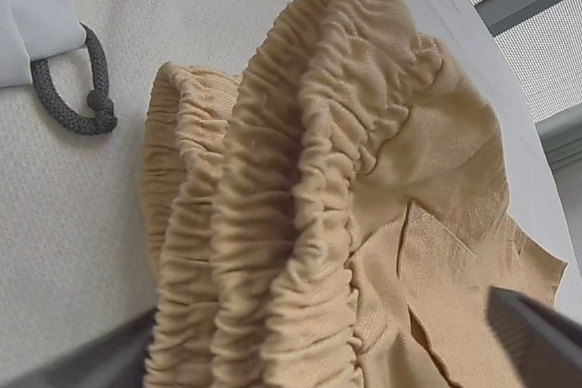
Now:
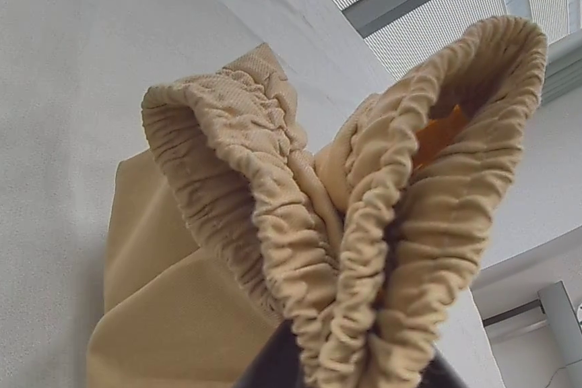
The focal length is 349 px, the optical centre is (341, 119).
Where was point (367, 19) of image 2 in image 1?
[497, 17]
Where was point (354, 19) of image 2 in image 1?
[484, 17]
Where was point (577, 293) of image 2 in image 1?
out of view
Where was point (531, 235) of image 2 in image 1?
out of view
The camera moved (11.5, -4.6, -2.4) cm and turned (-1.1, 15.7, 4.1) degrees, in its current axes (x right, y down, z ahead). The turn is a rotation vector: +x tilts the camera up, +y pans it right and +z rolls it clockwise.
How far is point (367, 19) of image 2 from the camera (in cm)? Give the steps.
In image 1: (497, 17)
Lens distortion: too large to triangulate
Depth ≈ 146.1 cm
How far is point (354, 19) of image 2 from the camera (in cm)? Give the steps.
In image 1: (484, 17)
Lens distortion: too large to triangulate
Depth ≈ 148.4 cm
